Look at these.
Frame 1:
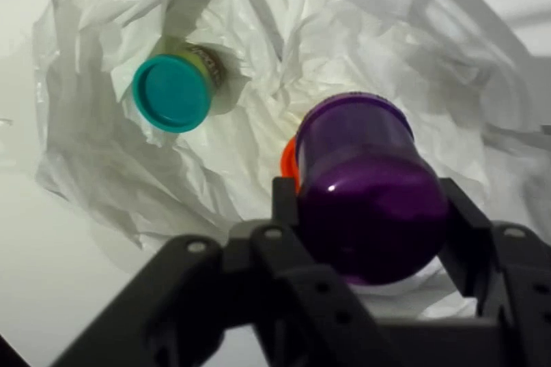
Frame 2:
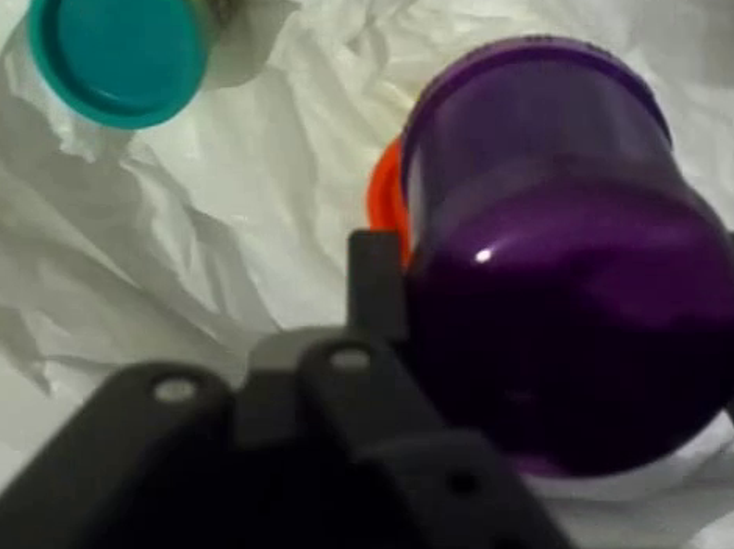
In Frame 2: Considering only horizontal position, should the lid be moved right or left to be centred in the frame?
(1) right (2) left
(1)

